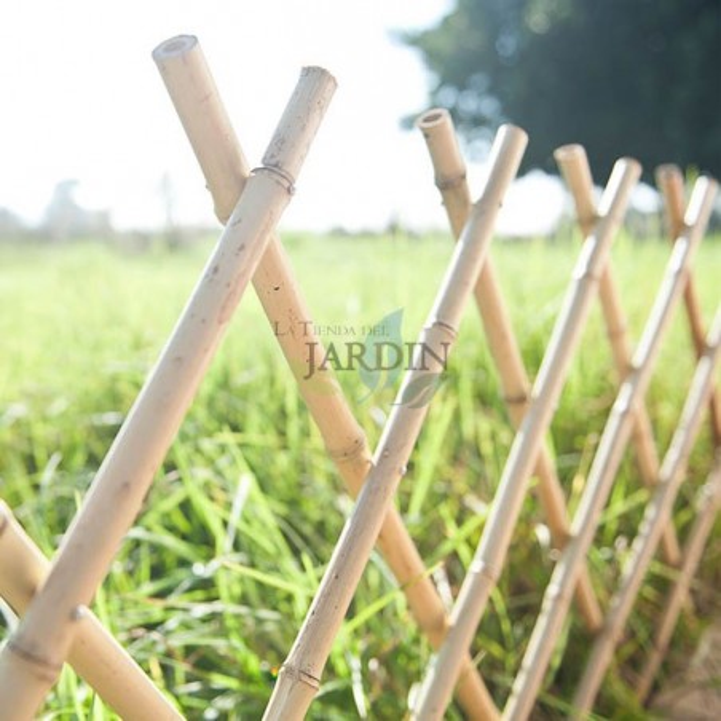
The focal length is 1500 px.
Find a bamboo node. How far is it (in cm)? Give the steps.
Location: (35, 659)
Edge pixels: (8, 643), (58, 673)
Apparent span = sqrt((58 - 8)^2 + (673 - 643)^2) = 58 px
Actual span: about 3.0 cm
Distance from the camera = focal length * actual span / apparent span = 1500 * 3.0 / 58 = 77.6 cm
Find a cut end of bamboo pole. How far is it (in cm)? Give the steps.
Location: (174, 47)
Edge pixels: (153, 55), (196, 39)
Apparent span = sqrt((196 - 153)^2 + (55 - 39)^2) = 46 px
Actual span: about 2.5 cm
Distance from the camera = focal length * actual span / apparent span = 1500 * 2.5 / 46 = 81.5 cm
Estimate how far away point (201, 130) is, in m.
0.844
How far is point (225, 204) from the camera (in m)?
0.865
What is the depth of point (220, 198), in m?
0.863
